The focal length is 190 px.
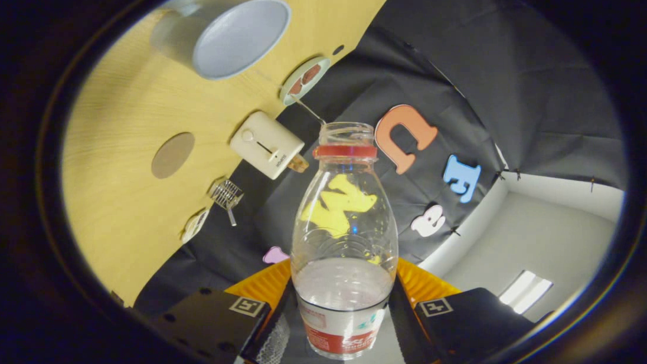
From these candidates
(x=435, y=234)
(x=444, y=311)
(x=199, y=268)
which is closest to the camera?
(x=444, y=311)

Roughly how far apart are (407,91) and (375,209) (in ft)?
2.917

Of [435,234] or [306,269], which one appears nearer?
[306,269]

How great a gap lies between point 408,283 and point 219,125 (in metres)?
0.395

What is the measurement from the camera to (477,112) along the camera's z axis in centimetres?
72.6

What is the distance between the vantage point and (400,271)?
98mm

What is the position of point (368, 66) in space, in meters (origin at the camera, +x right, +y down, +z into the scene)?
(0.181, -0.574, 0.682)

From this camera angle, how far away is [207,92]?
21.2 cm

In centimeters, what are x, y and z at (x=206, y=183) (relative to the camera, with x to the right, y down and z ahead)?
(-33.5, 0.7, 48.0)

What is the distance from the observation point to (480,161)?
36.93 inches

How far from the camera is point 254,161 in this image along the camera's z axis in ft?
1.405

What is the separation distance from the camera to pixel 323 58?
41.4cm

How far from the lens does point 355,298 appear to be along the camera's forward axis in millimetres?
78

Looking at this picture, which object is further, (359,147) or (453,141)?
(453,141)

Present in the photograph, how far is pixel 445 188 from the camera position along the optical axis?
3.201ft

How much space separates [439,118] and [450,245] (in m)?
1.226

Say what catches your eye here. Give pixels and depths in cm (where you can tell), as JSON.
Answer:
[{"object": "small round dish", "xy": [304, 78]}, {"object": "cup", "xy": [229, 34]}, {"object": "little wire rack", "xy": [226, 193]}, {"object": "small cream toaster", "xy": [267, 144], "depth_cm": 41.5}, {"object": "bottle", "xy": [343, 243], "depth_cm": 8.4}, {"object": "coaster", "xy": [172, 154]}]

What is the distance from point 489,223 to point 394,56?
1.896 metres
